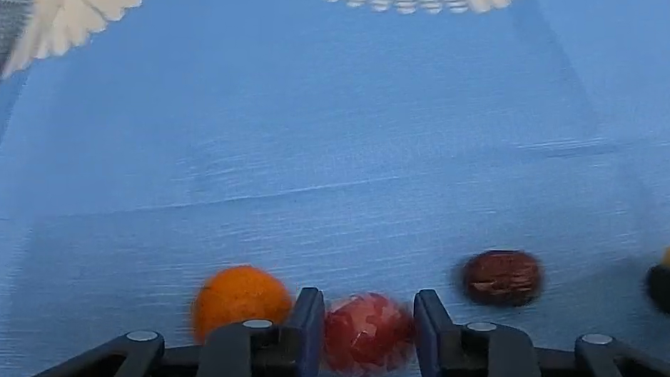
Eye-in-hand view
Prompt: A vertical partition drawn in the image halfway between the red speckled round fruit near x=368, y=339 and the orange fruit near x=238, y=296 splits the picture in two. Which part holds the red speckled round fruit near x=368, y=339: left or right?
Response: right

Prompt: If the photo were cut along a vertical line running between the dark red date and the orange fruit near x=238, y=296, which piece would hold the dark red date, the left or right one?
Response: right

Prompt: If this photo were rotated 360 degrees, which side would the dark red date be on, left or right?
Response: right

